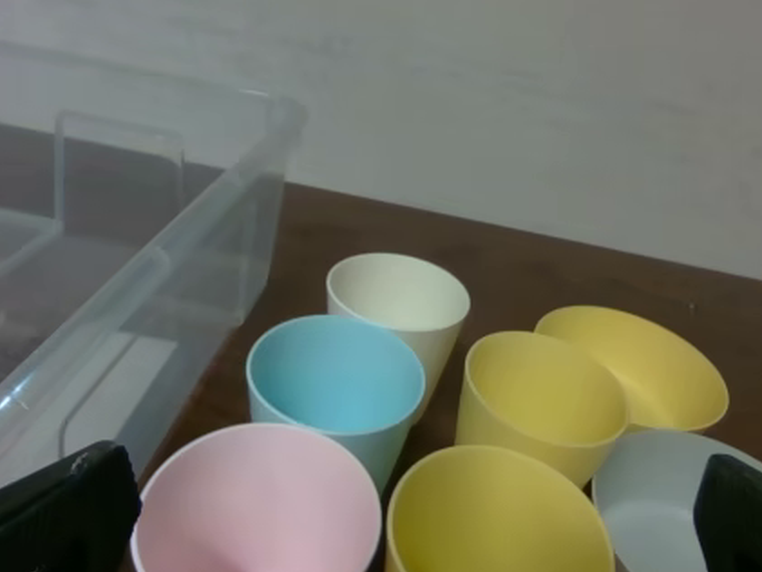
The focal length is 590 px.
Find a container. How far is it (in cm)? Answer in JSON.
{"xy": [60, 180], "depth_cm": 43.6}
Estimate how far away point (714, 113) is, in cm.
53.5
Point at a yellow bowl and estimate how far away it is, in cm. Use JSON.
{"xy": [543, 397], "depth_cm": 31.1}
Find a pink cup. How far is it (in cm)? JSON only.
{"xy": [257, 529], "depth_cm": 23.6}
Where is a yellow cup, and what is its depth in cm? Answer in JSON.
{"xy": [672, 382], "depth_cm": 39.2}
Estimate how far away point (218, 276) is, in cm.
31.8
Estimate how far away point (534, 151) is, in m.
0.573
